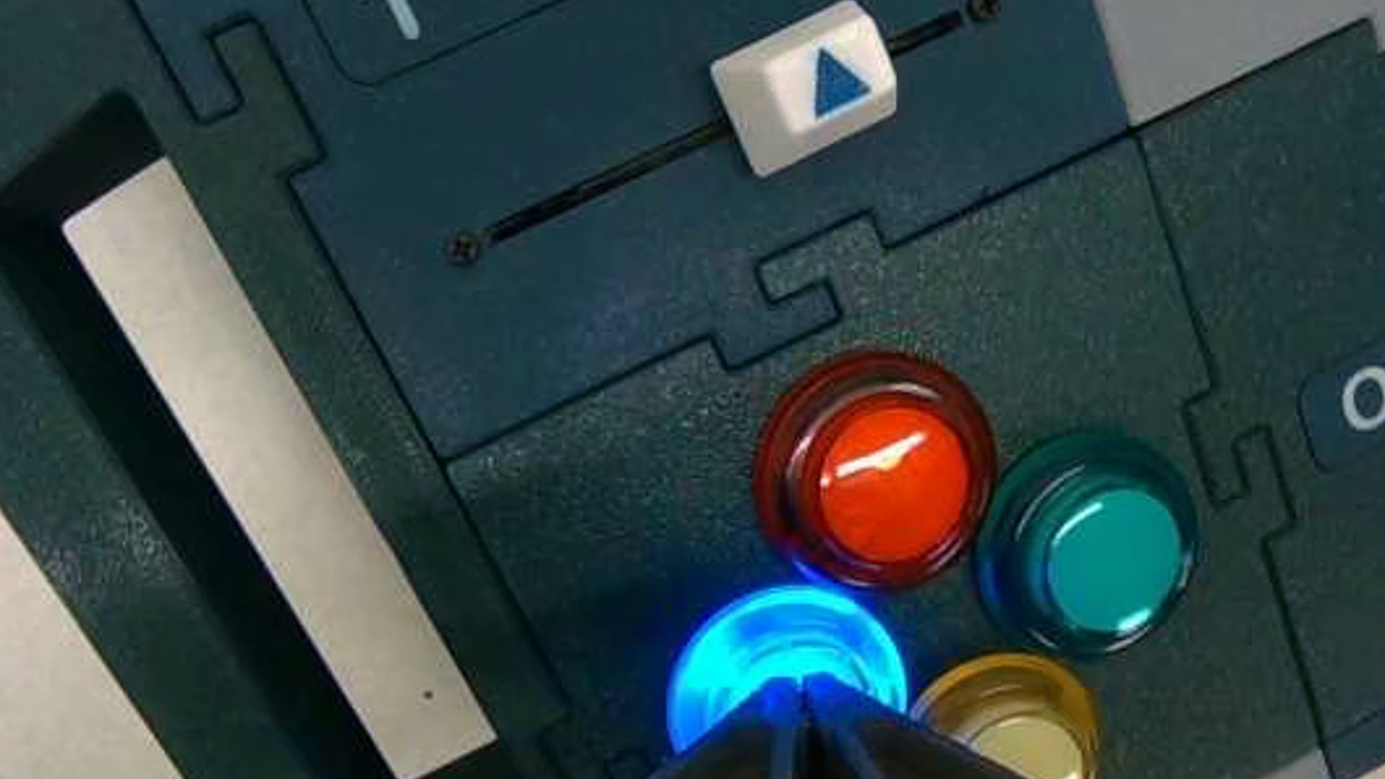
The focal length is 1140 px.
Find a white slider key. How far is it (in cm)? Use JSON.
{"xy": [803, 84], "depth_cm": 12.3}
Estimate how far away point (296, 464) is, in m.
0.22
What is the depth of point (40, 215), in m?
0.13
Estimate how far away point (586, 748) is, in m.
0.15
